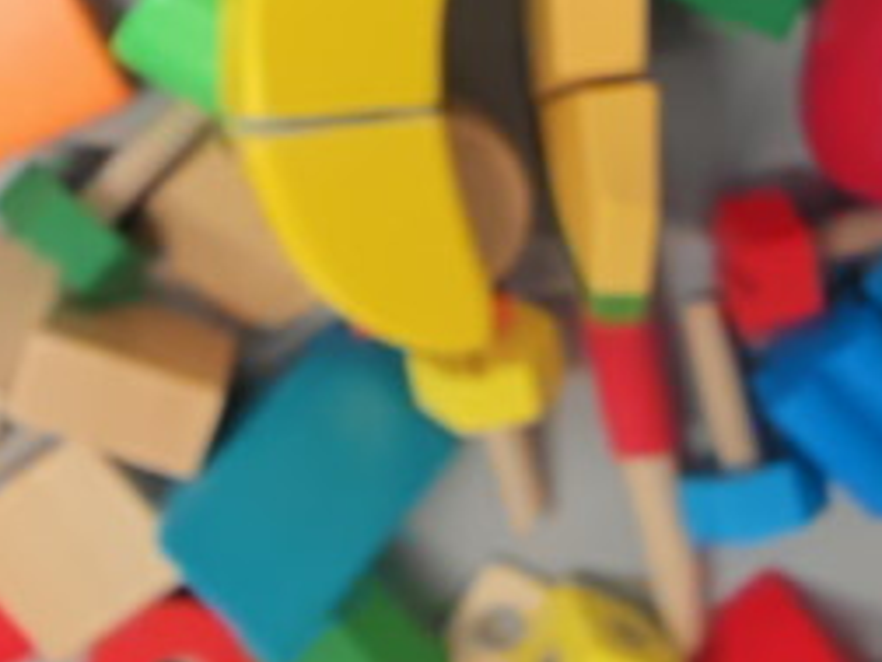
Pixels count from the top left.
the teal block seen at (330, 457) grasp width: 44 millimetres.
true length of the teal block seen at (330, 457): 69 millimetres.
